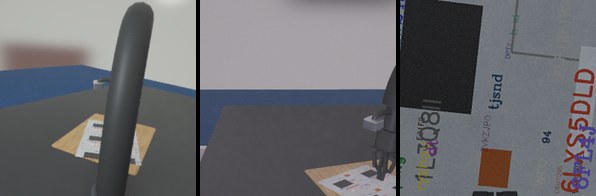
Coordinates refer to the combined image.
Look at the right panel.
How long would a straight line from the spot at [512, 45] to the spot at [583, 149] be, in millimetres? The distance is about 60 millimetres.
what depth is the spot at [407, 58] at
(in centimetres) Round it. 19 centimetres, roughly.
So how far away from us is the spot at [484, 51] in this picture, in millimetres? It's about 188 millimetres away.
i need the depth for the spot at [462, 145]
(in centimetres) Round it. Estimated at 19 centimetres.
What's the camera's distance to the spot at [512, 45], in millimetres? Roughly 189 millimetres from the viewpoint.
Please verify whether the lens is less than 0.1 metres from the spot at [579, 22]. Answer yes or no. no
